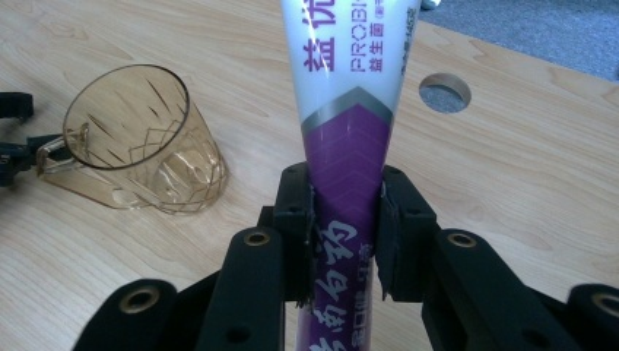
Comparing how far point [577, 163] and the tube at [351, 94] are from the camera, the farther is point [577, 163].
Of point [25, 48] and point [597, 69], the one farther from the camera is point [597, 69].
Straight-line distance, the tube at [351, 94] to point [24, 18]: 500 millimeters.
